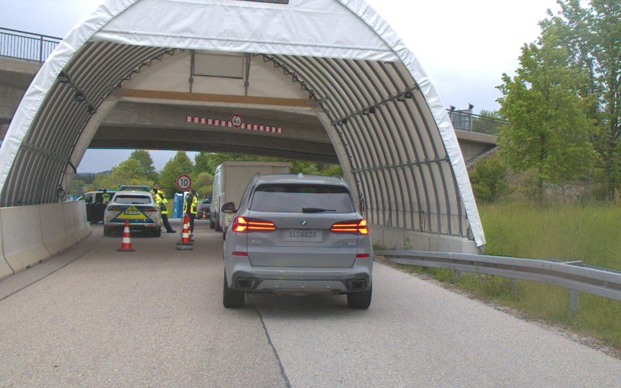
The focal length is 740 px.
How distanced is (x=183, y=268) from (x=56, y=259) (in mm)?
3660

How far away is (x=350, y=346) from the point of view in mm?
7500

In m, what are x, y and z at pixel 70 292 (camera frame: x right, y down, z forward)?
(-3.61, 1.41, 11.32)

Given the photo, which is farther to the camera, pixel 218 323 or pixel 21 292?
pixel 21 292

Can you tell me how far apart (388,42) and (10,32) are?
20.0m

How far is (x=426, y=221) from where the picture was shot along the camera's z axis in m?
20.7

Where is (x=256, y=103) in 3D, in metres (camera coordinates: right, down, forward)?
(-1.88, -3.00, 25.99)

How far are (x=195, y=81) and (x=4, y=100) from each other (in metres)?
11.3

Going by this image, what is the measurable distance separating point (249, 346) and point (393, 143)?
43.1ft

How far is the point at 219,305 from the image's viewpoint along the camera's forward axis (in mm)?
10123

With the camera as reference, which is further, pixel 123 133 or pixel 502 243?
pixel 123 133

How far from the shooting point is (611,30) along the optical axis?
29705mm

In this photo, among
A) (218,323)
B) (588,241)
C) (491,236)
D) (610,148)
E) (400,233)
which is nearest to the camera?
(218,323)

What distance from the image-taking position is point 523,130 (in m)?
26.0

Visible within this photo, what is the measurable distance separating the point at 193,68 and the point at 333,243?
1751cm

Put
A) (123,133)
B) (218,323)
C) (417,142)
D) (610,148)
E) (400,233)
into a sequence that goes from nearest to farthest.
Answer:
(218,323) → (417,142) → (400,233) → (610,148) → (123,133)

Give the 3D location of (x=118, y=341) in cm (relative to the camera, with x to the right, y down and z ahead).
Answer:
(-194, 142, 760)

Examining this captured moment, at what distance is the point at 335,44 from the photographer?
53.9 feet

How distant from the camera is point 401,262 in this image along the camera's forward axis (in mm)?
17357

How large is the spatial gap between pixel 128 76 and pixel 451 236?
503 inches

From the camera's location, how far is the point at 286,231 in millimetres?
9104

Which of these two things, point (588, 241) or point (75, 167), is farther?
point (75, 167)

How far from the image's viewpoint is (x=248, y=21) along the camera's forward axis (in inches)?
632
